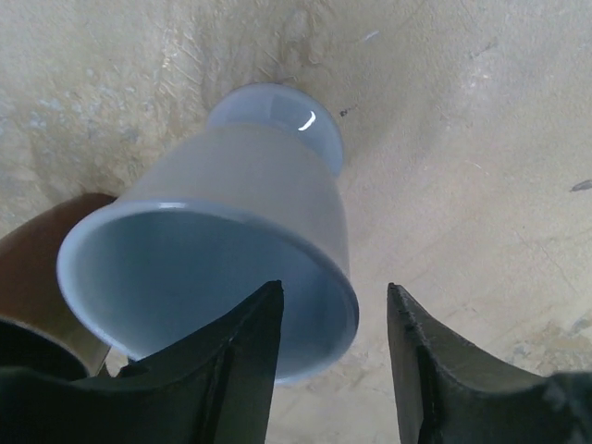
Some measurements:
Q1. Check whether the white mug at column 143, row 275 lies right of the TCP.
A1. Nope.

